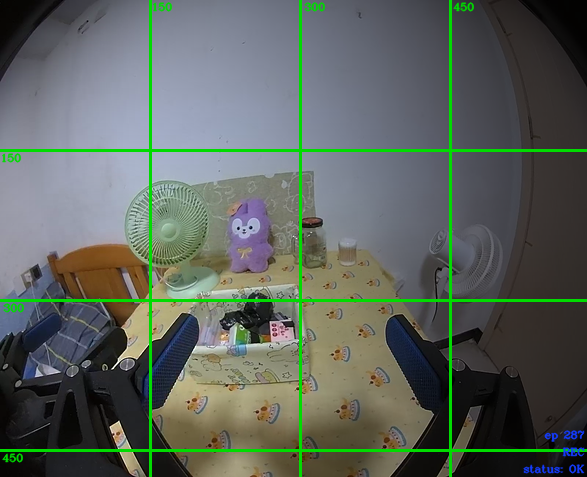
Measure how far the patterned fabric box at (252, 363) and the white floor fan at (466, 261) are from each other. 71.3cm.
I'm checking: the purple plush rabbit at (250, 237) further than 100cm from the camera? No.
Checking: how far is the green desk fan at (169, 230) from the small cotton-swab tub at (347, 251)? 48.6cm.
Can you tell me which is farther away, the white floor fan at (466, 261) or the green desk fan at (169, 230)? The white floor fan.
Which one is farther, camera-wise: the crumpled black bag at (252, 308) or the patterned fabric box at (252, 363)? The crumpled black bag.
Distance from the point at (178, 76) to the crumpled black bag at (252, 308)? 78.5cm.
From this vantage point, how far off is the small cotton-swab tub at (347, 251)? 65.7cm.
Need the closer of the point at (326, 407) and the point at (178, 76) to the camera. The point at (326, 407).
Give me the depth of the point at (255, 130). 62.7cm.
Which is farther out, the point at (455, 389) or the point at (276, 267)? The point at (276, 267).
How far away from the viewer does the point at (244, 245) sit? 65.8cm.
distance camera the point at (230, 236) 67.9cm.
